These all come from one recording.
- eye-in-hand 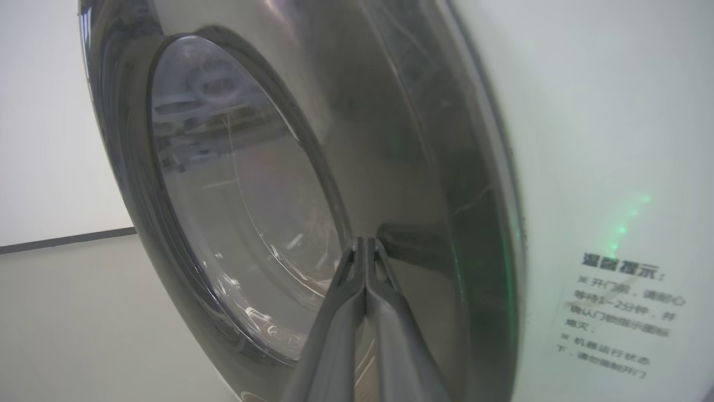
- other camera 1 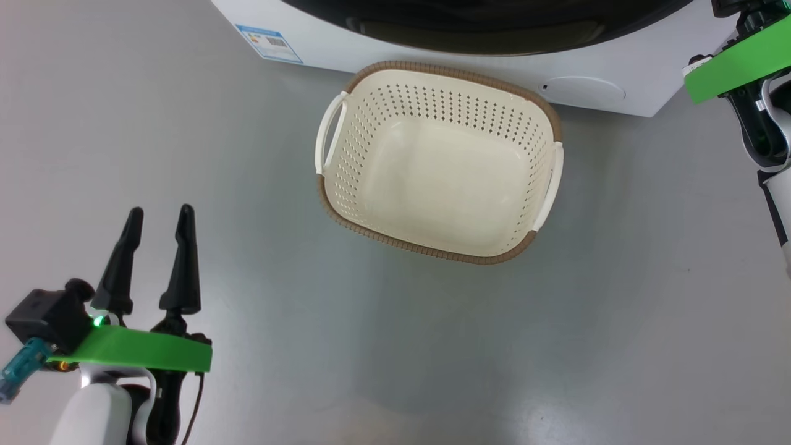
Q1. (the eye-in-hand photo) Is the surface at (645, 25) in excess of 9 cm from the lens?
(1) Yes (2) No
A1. 2

